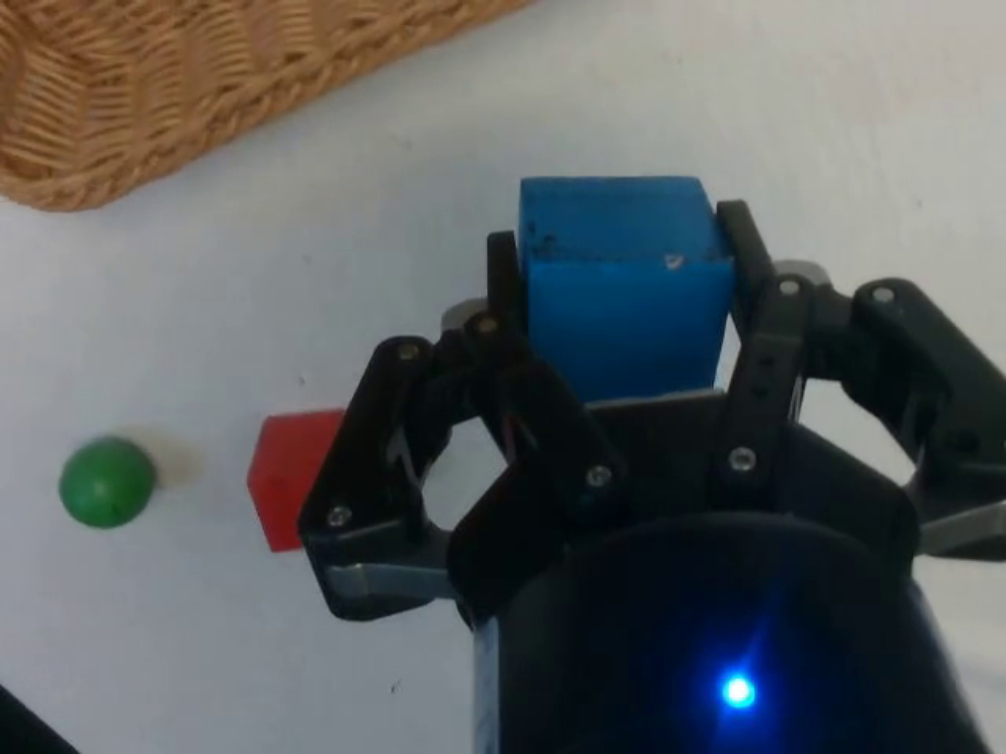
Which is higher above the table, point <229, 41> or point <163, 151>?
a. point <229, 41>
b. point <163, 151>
b
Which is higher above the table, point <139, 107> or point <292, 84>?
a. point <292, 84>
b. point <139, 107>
a
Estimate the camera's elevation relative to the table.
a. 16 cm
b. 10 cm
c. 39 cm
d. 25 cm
c
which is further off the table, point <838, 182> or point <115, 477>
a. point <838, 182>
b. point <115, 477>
b
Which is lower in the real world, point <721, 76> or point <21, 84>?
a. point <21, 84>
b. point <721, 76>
b
